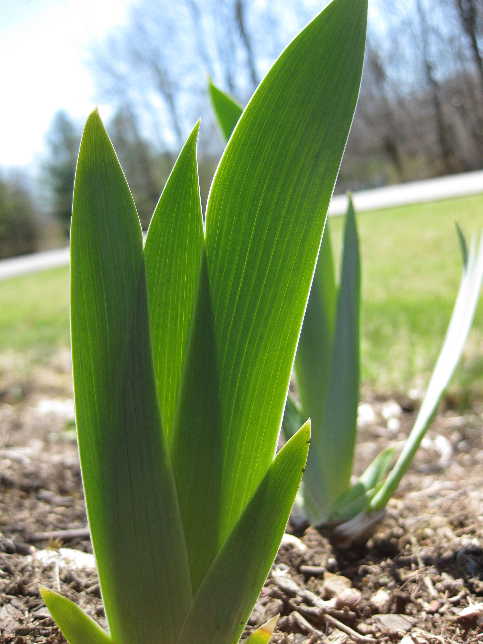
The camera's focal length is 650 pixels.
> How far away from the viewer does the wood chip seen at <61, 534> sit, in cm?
Roughly 35.0cm.
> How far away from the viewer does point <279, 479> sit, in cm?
Roughly 22.8cm.
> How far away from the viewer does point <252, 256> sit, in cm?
Roughly 22.7cm.
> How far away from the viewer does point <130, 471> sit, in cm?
Roughly 22.4cm.
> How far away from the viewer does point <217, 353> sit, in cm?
Roughly 23.0cm.
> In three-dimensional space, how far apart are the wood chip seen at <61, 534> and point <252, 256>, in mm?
It comes to 210mm.
